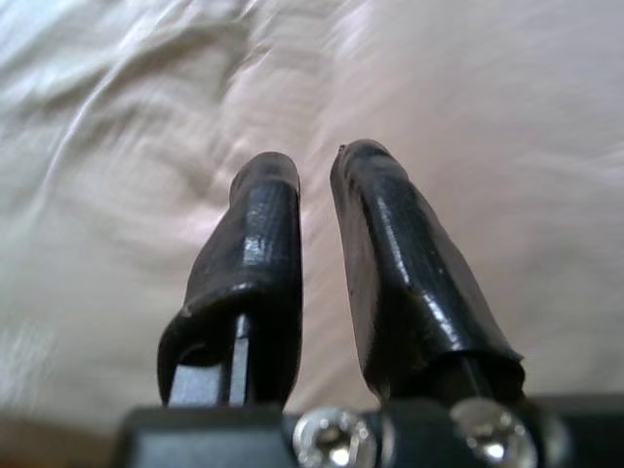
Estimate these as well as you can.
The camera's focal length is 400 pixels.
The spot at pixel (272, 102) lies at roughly 38.0 cm from the camera.
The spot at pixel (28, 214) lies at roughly 34.2 cm from the camera.
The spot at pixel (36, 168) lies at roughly 36.0 cm from the camera.
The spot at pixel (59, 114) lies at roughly 37.8 cm from the camera.
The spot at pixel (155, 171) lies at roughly 35.4 cm from the camera.
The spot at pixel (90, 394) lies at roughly 29.5 cm from the camera.
